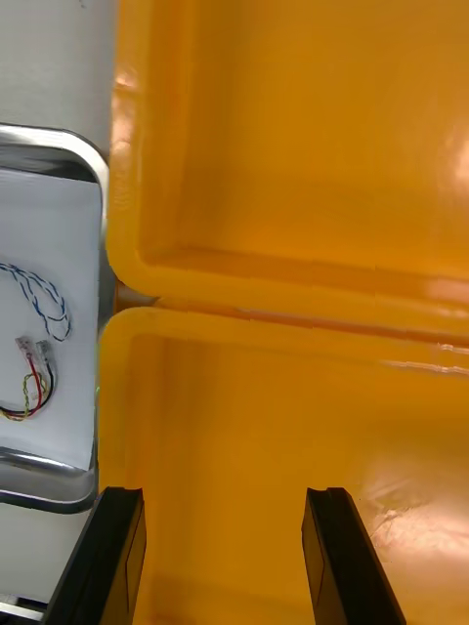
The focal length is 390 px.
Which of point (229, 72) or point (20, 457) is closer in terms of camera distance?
point (229, 72)

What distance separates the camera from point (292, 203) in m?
0.23

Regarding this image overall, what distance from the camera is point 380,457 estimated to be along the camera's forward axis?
266 mm

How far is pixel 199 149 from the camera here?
0.24 meters

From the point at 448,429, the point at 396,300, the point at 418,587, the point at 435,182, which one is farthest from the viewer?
the point at 418,587

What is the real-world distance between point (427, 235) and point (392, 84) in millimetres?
88

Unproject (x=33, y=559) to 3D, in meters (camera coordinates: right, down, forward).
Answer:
(-0.167, 0.215, 0.331)

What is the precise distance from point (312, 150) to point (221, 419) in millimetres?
186

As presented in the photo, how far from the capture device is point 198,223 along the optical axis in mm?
246

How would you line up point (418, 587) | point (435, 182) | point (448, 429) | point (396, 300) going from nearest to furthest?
point (396, 300) → point (435, 182) → point (448, 429) → point (418, 587)

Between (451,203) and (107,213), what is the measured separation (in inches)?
7.64

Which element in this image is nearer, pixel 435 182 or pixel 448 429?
pixel 435 182

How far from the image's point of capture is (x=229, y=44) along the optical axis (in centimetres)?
22.1

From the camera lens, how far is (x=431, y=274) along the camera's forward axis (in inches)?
9.23

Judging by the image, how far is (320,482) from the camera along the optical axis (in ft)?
0.91

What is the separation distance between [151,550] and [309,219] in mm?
282

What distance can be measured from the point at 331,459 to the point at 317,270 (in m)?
0.14

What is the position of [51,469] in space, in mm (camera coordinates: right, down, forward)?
(-135, 121, 295)

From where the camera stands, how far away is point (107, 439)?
0.703ft

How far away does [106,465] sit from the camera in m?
0.22

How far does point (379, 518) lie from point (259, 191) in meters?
0.24

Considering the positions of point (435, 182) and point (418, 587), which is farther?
point (418, 587)

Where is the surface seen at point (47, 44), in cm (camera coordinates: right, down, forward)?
(-10.9, -16.3, 23.2)
